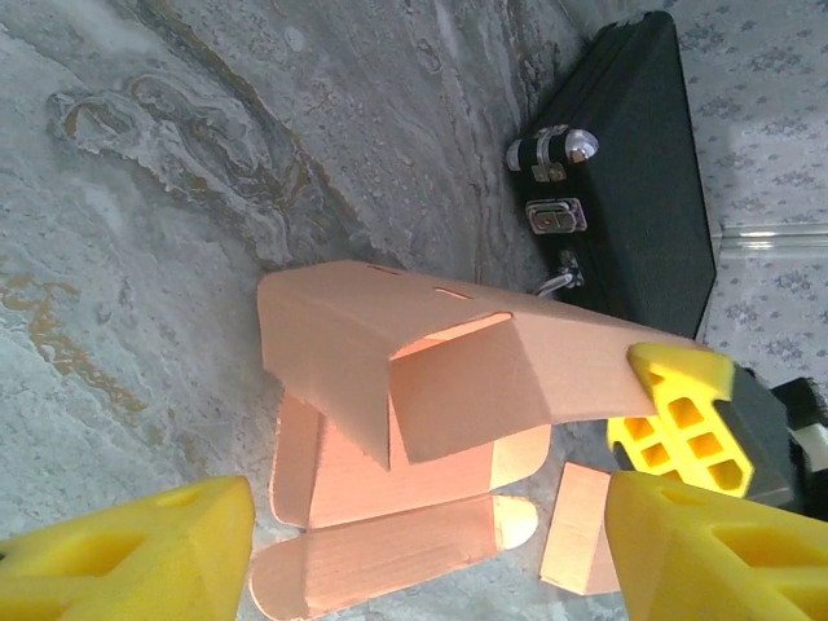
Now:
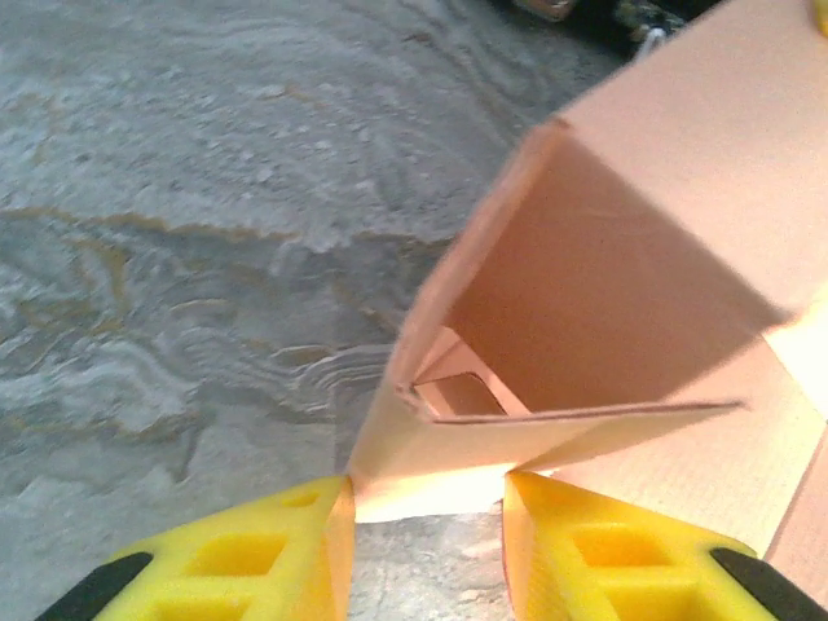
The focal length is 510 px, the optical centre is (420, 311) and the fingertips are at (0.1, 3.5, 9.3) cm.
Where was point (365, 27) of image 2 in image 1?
[459, 164]
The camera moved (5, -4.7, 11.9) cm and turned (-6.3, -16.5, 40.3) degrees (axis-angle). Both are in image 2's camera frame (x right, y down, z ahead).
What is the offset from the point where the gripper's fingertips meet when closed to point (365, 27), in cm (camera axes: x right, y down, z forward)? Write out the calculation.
In image 1: (459, 164)
Lens distortion: small
Without the rotation = (459, 164) rotated by (6.3, 16.5, -40.3) degrees = (470, 58)
Parallax in x = 470 - 365 = 105 px
Pixels from centre = 470 - 420 = 50 px
Depth = (focal length * move right - pixels from centre * move ahead) / parallax = (510 * 5 - 50 * 11.9) / 105 = (2550 - 595) / 105 = 1955 / 105 = 18.6 cm
Right of the camera = (x - centre x) * depth / focal length = (365 - 420) * 18.6 / 510 = -2.0 cm
Down from the camera = (y - centre y) * depth / focal length = (27 - 311) * 18.6 / 510 = -10.4 cm
Offset = (right, down, depth) - fingertips = (-2.0, -10.4, 18.6) - (0.1, 3.5, 9.3) = (-2.1, -13.9, 9.3) cm
Is that point where the fingertips would close? no
